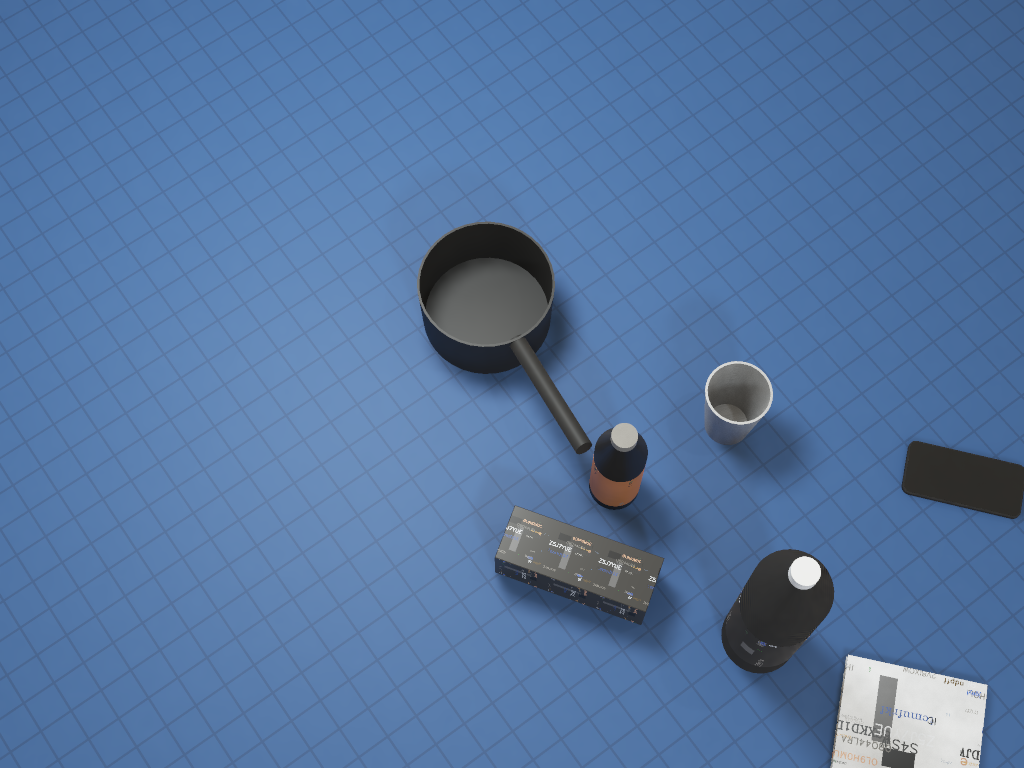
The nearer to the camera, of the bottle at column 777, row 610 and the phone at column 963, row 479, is the bottle.
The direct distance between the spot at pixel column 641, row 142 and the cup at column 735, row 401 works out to 0.39 m.
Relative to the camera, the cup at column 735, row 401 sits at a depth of 1.90 m.
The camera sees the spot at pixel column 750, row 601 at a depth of 1.60 m.
